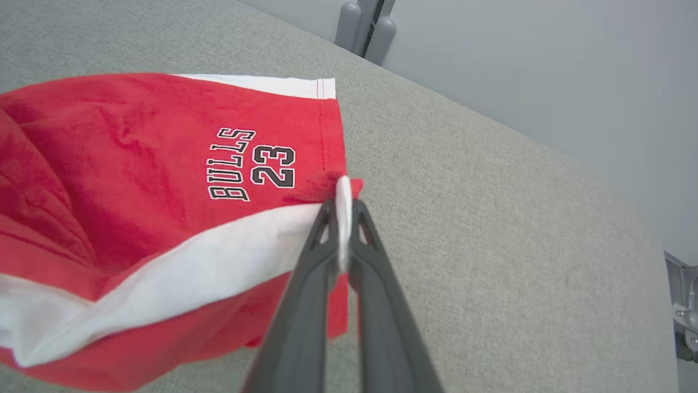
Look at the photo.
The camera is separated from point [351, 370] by 16.7 cm.
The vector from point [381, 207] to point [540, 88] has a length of 45.7 cm.
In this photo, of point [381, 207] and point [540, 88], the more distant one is point [540, 88].
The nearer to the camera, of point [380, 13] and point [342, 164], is point [342, 164].
